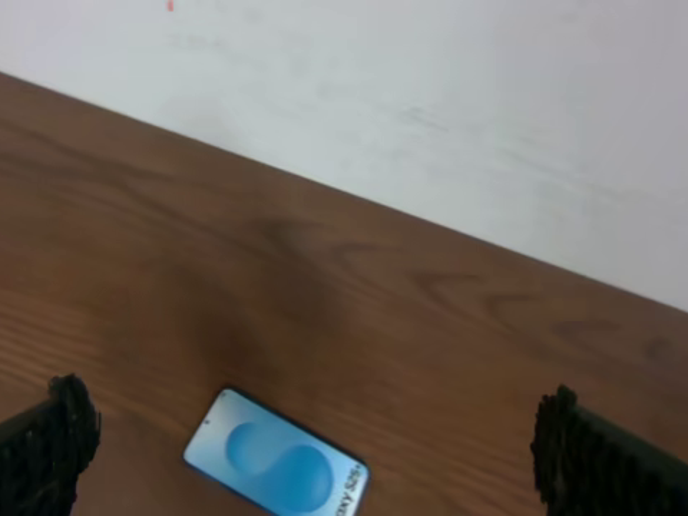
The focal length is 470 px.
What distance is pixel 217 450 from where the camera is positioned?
0.400 meters

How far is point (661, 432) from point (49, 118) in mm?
833

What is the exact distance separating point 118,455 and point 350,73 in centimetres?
42.9

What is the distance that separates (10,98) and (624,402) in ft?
2.751

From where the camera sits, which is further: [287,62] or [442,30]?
[287,62]

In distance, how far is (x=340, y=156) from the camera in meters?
0.583

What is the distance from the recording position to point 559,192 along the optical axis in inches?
22.78

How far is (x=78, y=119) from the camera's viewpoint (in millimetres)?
559

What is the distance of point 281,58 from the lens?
0.492 m

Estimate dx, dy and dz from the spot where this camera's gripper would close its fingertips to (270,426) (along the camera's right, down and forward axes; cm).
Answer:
(-6.2, 12.1, 33.0)

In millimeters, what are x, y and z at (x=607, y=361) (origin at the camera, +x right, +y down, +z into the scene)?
(333, 132, 611)

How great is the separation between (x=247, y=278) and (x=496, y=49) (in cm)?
34.3

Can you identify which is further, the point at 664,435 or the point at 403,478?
the point at 664,435

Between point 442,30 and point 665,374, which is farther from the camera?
point 665,374

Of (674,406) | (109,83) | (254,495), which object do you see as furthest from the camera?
(674,406)

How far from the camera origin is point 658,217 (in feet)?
1.919

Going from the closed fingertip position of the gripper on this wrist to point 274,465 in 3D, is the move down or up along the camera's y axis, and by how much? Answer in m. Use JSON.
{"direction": "down", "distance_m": 0.150}

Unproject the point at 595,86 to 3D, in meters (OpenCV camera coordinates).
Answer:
(0.247, -0.169, 0.472)

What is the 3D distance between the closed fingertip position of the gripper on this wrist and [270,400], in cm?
37.1

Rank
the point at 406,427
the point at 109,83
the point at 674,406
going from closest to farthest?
the point at 406,427, the point at 109,83, the point at 674,406

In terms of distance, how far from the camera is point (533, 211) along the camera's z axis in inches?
23.89

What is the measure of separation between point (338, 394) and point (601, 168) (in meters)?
0.388

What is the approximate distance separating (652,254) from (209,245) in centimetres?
56.9

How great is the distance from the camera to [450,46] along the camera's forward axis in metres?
0.460

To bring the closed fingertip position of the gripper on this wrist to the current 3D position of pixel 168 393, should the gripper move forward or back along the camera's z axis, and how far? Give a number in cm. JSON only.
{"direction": "forward", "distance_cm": 32.3}

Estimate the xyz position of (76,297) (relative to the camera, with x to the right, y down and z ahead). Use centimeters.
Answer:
(-26.3, 3.9, 43.9)

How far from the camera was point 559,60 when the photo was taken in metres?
0.457
